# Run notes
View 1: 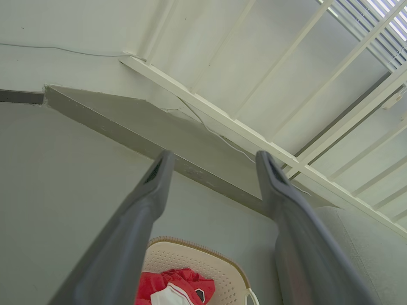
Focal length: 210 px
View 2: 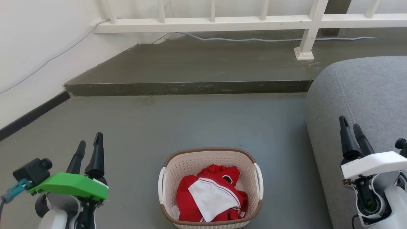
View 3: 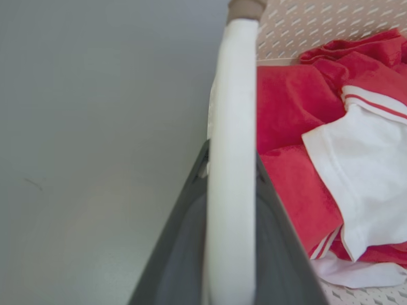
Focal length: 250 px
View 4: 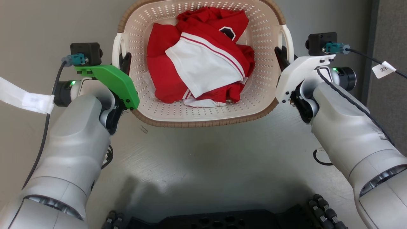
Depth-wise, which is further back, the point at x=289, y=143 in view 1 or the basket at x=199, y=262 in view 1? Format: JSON {"result": "point at x=289, y=143 in view 1"}
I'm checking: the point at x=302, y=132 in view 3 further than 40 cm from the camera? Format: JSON {"result": false}
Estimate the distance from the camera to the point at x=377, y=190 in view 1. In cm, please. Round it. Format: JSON {"result_cm": 104}
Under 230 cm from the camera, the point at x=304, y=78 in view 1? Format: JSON {"result": true}
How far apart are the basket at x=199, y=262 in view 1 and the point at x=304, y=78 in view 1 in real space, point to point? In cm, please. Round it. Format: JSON {"result_cm": 90}
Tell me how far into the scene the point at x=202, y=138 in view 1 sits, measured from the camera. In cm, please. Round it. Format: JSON {"result_cm": 99}
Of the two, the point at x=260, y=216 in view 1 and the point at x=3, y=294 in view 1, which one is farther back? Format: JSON {"result": "point at x=260, y=216 in view 1"}
